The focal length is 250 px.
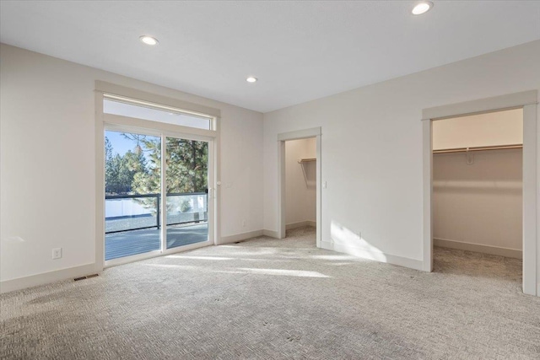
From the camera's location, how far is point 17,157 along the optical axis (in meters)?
2.93

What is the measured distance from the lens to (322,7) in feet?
7.43

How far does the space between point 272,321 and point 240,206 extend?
323 centimetres

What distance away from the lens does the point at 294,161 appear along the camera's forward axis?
6691 mm

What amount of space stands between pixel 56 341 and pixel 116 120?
276cm

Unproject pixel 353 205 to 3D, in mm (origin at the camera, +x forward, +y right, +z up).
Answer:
(4309, 1412, -430)

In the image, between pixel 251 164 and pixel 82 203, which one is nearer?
pixel 82 203

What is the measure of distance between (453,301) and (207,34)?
380cm

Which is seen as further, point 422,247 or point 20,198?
point 422,247

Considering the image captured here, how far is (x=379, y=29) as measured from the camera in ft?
8.53

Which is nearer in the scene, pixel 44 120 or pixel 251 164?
pixel 44 120

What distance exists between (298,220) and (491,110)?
15.0 ft

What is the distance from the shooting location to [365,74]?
12.1 ft

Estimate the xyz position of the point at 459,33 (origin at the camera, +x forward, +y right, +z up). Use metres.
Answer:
(2.65, 1.98, 1.54)

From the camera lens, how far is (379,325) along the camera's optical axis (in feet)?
7.25

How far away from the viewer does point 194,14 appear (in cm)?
237

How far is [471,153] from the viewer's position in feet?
14.3

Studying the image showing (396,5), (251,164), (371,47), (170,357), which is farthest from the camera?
(251,164)

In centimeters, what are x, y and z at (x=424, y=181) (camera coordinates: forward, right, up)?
(352, 215, -2)

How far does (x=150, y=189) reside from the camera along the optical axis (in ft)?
13.7

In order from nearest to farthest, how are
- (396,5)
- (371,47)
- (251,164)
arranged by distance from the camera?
1. (396,5)
2. (371,47)
3. (251,164)

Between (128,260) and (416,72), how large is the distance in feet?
16.7

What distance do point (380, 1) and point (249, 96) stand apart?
284 centimetres
